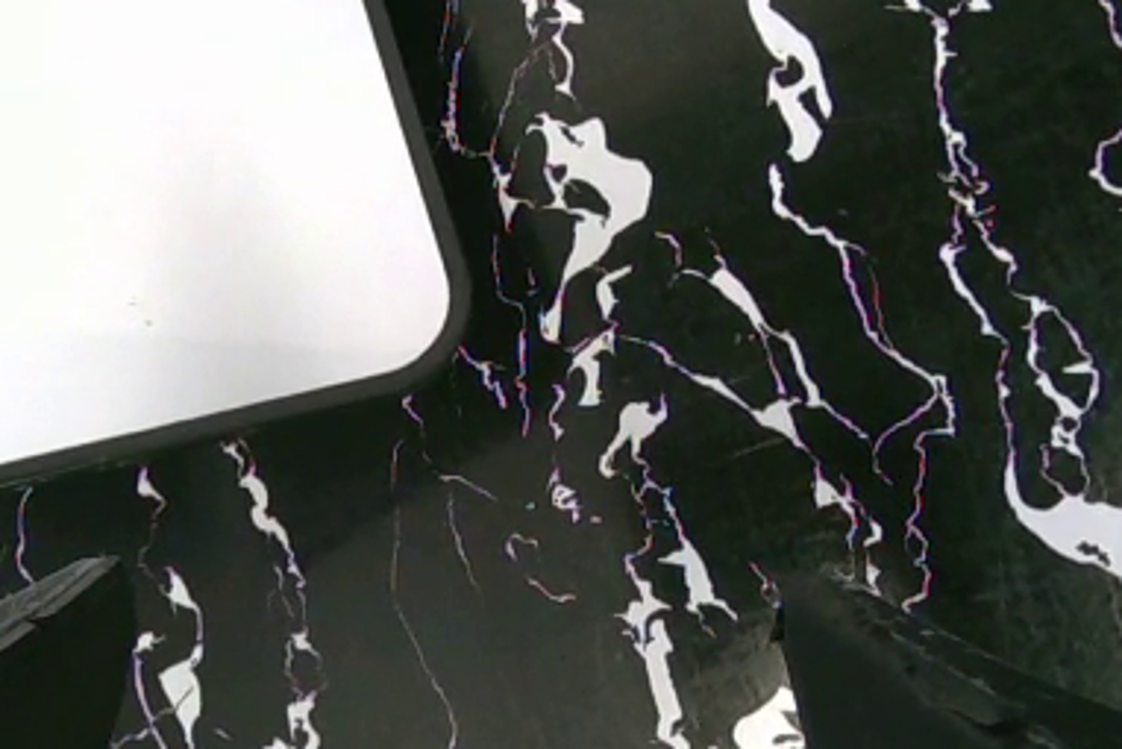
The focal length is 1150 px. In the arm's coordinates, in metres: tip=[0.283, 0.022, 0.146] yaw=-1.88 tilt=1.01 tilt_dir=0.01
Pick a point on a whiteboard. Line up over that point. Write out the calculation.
Whiteboard: pixel (39, 180)
Where the gripper would land: (717, 560)
Gap right in the image ≈ -0.135 m
Gap up in the image ≈ 0.084 m
Image right, in the arm's axes = (cos(yaw), sin(yaw)) = (cos(-1.88), sin(-1.88)) = (-0.304, -0.953)
Image up, in the arm's axes = (-sin(yaw), cos(yaw)) = (0.953, -0.304)
Move = gap right × image right + gap up × image up = -0.135 × (-0.304, -0.953) + 0.084 × (0.953, -0.304) = (0.121, 0.103) m
Goal = tip + move = (0.283, 0.022) + (0.121, 0.103) = (0.404, 0.125) m
Distance to move = √(0.121² + 0.103²) = 0.159 m
Lined up to begin with (within 0.02 m)? 0.159 ≥ 0.02, so no
